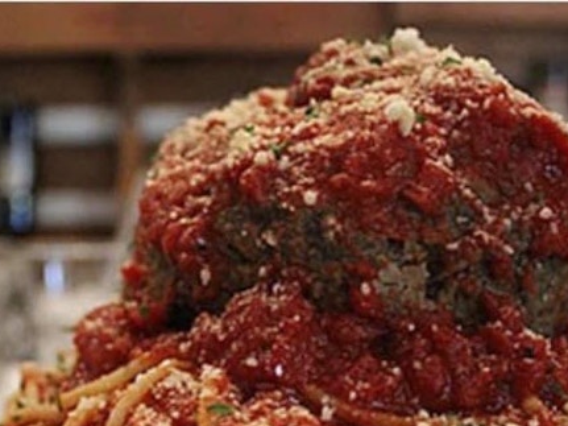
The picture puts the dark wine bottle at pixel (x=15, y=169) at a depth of 4.24 meters.
